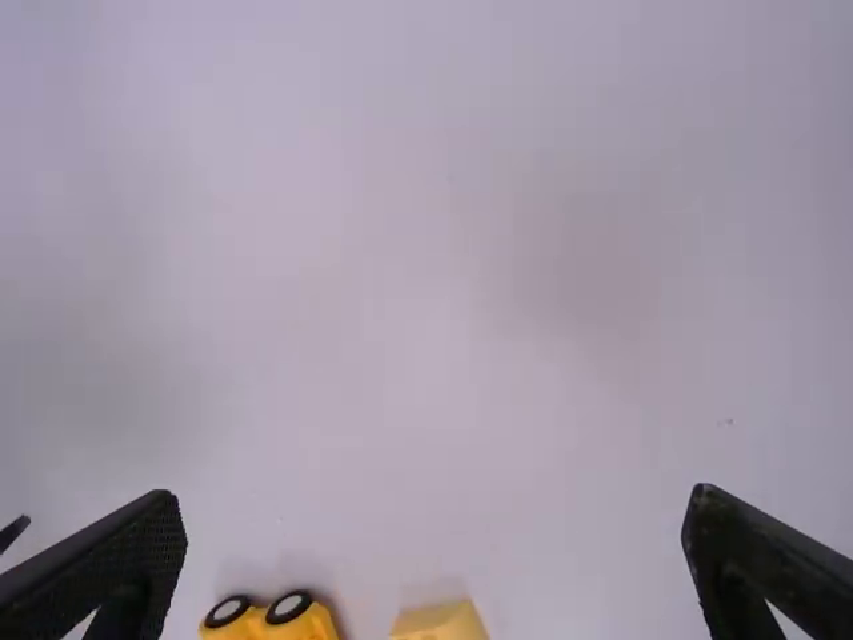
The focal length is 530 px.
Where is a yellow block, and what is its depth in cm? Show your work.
Pixel: (440, 622)
Endpoints: (396, 619), (481, 619)
Apparent size = 481 − 396 = 85 px
Actual size ≈ 5.0 cm
Distance = focal length × actual size / apparent size = 530 × 5.0 / 85 = 31.2 cm
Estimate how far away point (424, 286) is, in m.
0.264
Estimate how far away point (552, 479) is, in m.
0.263
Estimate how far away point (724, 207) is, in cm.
21.9
